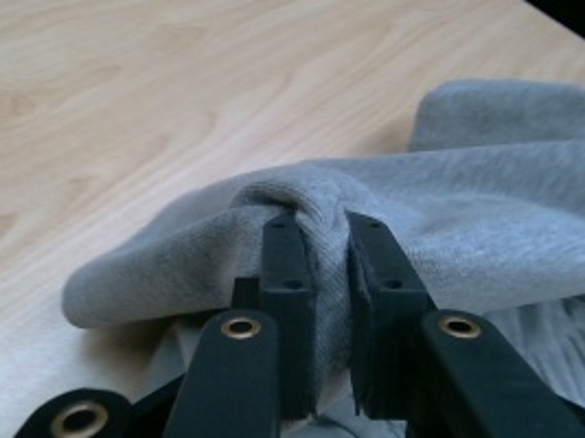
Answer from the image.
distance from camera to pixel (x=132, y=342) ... 18 centimeters
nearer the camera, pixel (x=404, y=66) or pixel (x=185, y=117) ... Pixel (x=185, y=117)
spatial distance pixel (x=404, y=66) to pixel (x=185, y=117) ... 17 centimeters
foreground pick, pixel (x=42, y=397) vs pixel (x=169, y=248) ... Pixel (x=169, y=248)
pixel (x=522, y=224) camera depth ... 14 centimeters
